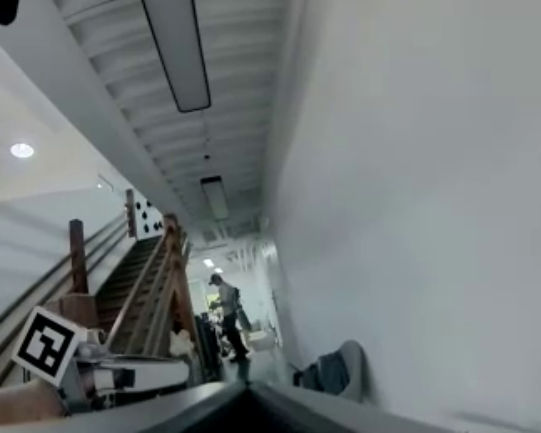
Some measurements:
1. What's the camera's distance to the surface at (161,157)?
From where the picture was taken, the surface at (161,157) is about 2458 millimeters away.
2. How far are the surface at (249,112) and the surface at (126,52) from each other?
The straight-line distance between the surface at (249,112) and the surface at (126,52) is 1125 millimeters.
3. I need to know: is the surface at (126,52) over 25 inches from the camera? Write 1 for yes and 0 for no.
1
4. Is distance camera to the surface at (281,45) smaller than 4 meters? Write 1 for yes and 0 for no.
1
